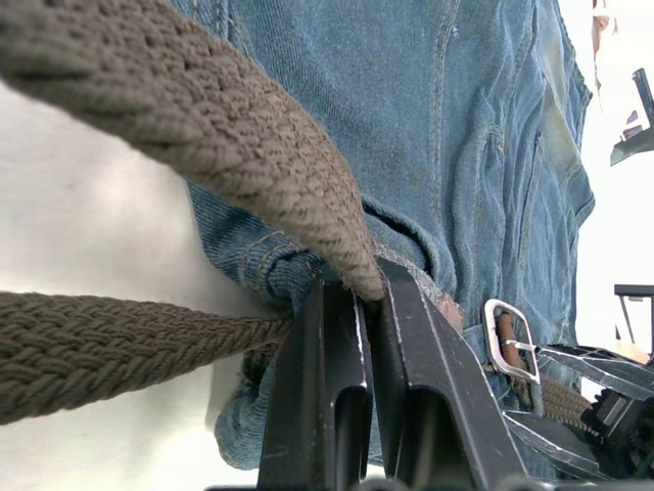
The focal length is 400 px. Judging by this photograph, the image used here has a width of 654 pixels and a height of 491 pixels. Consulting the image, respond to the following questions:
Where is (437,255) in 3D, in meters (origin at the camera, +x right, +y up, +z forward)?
(0.042, -0.005, 0.153)

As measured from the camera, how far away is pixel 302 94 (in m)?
0.141

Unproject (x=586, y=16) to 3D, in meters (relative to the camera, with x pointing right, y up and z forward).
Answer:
(0.308, 0.265, 0.473)

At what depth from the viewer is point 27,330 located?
0.066 metres

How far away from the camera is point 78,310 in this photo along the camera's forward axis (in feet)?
0.249

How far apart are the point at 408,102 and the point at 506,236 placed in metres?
0.121

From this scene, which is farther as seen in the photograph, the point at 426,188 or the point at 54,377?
the point at 426,188

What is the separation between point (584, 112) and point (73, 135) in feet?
1.657

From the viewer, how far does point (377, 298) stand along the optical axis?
0.245 ft

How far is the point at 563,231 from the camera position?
0.380 metres

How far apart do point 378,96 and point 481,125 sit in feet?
0.310

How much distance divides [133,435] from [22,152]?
6.9cm

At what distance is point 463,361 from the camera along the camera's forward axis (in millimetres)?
64

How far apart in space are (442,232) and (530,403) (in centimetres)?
10.6

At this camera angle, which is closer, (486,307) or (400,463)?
(400,463)

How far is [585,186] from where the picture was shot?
1.384ft

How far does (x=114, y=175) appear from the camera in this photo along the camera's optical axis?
9.9cm

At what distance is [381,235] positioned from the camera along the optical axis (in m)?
0.134

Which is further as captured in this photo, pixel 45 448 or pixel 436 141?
pixel 436 141

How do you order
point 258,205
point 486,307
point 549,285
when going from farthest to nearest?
point 549,285, point 486,307, point 258,205

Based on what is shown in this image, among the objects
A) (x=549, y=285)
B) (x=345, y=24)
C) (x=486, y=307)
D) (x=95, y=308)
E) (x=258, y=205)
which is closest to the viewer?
(x=258, y=205)

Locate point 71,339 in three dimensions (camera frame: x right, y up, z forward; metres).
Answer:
(-0.043, -0.016, 0.068)

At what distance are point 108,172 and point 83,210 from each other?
1.1 cm
